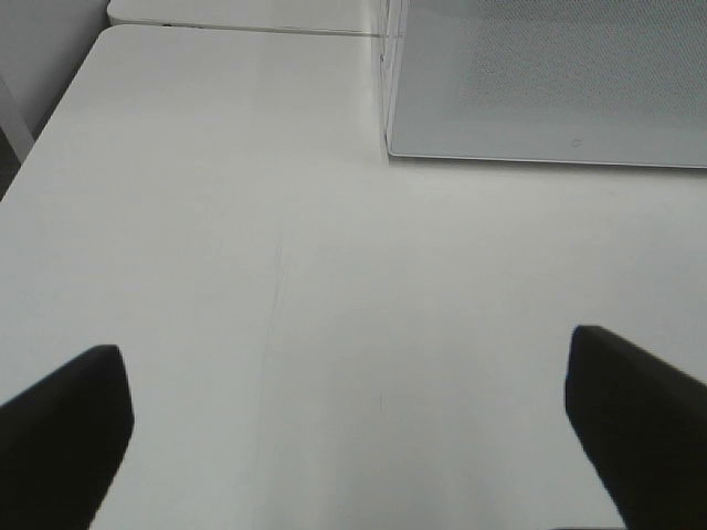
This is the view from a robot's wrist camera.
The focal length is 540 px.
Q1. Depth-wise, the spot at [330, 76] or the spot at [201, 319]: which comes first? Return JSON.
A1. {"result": "spot at [201, 319]"}

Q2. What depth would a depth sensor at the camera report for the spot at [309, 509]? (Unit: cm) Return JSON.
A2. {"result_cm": 32.8}

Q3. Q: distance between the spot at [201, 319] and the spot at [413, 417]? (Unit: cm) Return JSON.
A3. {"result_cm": 17.3}

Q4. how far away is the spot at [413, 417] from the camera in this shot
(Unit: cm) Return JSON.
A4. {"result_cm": 36.9}

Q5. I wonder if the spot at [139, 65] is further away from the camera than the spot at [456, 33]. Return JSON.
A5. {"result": true}

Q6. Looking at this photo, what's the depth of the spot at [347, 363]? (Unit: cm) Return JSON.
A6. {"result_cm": 39.4}

